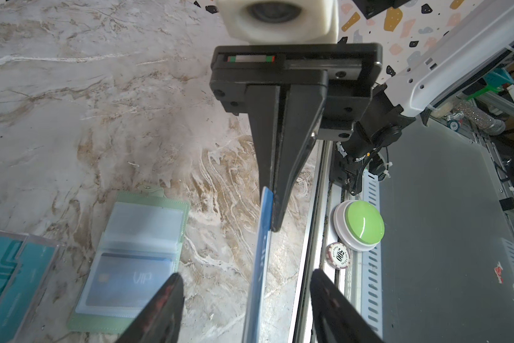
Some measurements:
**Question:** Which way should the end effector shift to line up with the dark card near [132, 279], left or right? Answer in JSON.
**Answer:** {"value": "left"}

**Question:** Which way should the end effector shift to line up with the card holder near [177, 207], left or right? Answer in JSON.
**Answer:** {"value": "left"}

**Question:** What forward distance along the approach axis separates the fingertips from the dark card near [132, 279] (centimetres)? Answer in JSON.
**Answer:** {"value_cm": 11.7}

